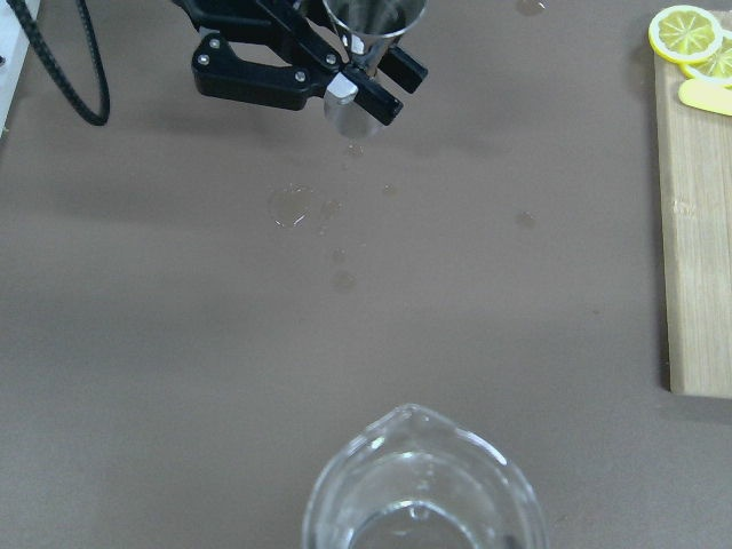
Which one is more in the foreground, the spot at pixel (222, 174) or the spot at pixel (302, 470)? The spot at pixel (302, 470)
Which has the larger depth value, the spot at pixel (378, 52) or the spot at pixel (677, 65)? The spot at pixel (677, 65)
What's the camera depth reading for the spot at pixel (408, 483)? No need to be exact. About 39 cm
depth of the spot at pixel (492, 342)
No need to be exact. About 41 cm
